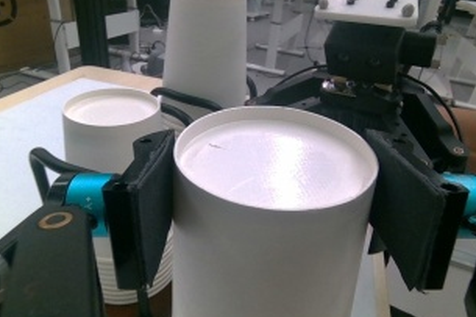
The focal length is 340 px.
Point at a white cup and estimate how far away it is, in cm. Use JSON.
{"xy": [111, 116], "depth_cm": 18.4}
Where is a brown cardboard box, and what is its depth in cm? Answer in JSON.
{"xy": [0, 8], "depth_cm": 210.0}
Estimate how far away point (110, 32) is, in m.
2.318
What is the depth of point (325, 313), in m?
0.086
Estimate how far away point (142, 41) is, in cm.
300.7
